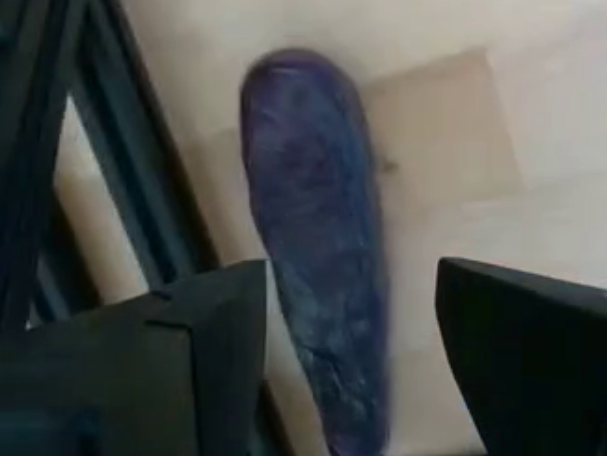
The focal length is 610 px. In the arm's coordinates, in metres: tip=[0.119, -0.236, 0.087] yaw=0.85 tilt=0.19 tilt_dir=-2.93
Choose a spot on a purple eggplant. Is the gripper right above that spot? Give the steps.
Purple eggplant: at (310, 255)
Going straight down, the gripper lands at: (362, 185)
Gap right in the image: about -0.016 m
Gap up in the image: about -0.024 m
Image right, in the arm's axes = (cos(yaw), sin(yaw)) = (cos(0.85), sin(0.85)) = (0.660, 0.751)
Image up, in the arm's axes = (-sin(yaw), cos(yaw)) = (-0.751, 0.660)
Move = gap right * image right + gap up * image up = -0.016 * (0.660, 0.751) + (-0.024) * (-0.751, 0.660) = (0.007, -0.028) m
Goal = tip + move = (0.119, -0.236) + (0.007, -0.028) = (0.126, -0.264) m
Distance to move = sqrt(0.007^2 + (-0.028)^2) = 0.029 m
Lined up (within 0.02 m)? 0.029 >= 0.02, so no
